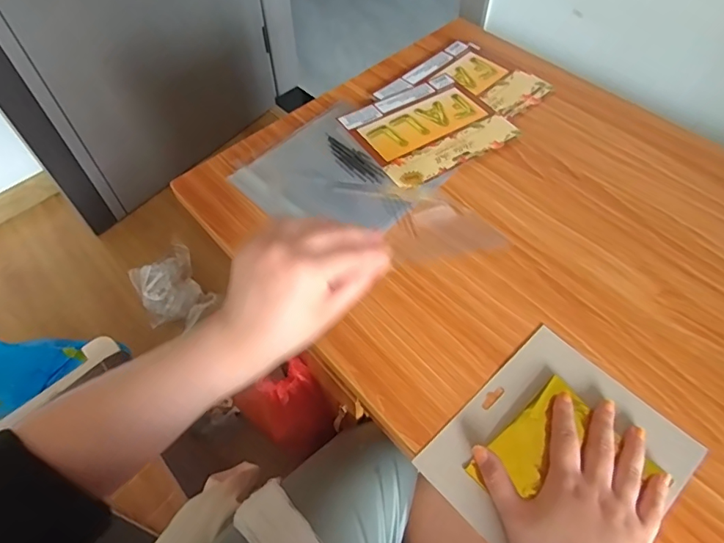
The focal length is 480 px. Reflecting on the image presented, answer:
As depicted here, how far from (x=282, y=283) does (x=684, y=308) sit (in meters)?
0.412

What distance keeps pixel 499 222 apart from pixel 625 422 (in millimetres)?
238

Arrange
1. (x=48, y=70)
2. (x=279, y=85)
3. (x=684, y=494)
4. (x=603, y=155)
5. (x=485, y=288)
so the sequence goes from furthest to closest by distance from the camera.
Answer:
(x=279, y=85)
(x=48, y=70)
(x=603, y=155)
(x=485, y=288)
(x=684, y=494)

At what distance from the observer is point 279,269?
32.1 centimetres

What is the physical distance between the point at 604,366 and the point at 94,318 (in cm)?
146.4

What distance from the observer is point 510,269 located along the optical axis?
523 mm

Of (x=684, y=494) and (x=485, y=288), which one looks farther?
(x=485, y=288)

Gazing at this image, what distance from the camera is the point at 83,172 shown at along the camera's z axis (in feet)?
4.618

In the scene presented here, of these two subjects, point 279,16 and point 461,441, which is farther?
point 279,16

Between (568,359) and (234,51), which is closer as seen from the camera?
(568,359)

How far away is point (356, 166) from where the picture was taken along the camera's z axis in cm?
61.0

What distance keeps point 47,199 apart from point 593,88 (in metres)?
1.682

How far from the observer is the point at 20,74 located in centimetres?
114.4

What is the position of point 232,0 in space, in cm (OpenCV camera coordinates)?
(-42.4, -88.8, 153.8)

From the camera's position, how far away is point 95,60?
4.181ft

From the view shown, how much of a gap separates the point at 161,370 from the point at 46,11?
119.9 cm

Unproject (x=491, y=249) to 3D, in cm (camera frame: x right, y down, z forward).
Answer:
(14.2, -2.4, 53.4)

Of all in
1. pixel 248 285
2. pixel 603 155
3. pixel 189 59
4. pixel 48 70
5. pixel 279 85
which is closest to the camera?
pixel 248 285

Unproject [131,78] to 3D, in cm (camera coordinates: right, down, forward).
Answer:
(-68.1, -56.9, 137.1)

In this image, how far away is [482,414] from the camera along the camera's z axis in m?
0.439

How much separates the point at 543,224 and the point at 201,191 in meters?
0.420

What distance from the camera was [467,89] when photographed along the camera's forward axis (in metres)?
0.686

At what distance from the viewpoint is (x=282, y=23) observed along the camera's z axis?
5.533ft
